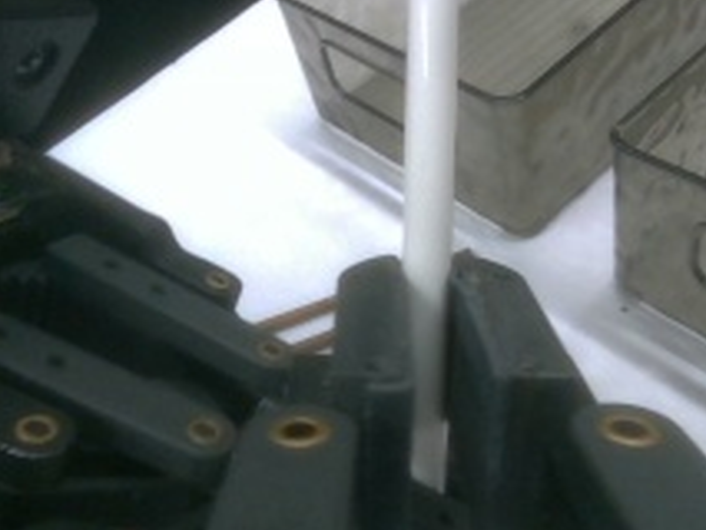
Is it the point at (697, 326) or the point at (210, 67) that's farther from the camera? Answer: The point at (210, 67) is deeper.
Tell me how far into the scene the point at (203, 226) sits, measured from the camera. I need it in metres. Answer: 0.36 metres or so.
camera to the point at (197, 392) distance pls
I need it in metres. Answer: The camera is 0.14 metres from the point at (197, 392).
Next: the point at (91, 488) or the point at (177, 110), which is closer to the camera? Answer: The point at (91, 488) is nearer.
